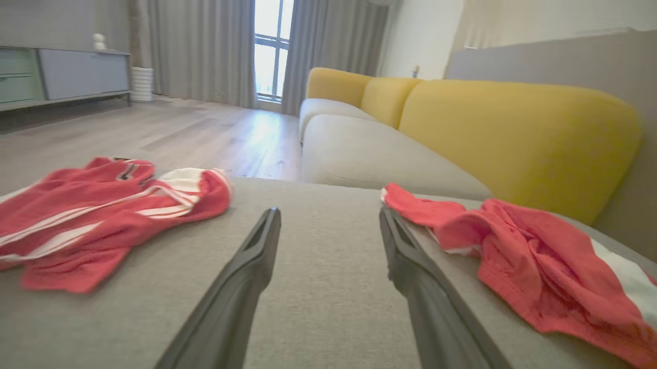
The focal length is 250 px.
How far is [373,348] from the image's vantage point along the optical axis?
0.641ft

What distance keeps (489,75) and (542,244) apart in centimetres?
144.5

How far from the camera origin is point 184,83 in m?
3.365

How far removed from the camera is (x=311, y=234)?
30.8cm

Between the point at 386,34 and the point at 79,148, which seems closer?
the point at 79,148

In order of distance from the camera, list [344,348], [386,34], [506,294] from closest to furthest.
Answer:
1. [344,348]
2. [506,294]
3. [386,34]

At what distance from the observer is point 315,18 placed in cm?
321.9

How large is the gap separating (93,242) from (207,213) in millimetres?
108

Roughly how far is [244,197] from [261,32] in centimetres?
379.9

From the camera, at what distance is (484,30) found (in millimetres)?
1671

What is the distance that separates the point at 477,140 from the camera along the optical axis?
93.2cm

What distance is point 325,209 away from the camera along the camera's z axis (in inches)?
14.69

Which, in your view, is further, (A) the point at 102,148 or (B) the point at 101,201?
(A) the point at 102,148

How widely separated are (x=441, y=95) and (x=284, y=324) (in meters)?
1.359

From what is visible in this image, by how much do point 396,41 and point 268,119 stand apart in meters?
1.742

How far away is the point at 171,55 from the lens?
3.212 m

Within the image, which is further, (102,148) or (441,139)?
(102,148)

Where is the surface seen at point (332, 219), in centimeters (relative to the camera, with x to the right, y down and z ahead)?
(0.6, 3.4, 34.9)

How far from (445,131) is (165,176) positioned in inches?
44.73

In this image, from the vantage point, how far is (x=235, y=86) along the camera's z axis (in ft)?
11.358

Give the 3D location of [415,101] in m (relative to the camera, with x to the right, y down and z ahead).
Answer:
(0.528, -0.569, 1.514)

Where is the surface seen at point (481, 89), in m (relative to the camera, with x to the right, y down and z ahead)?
(0.618, -0.429, 0.997)

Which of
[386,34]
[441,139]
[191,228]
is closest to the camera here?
[191,228]
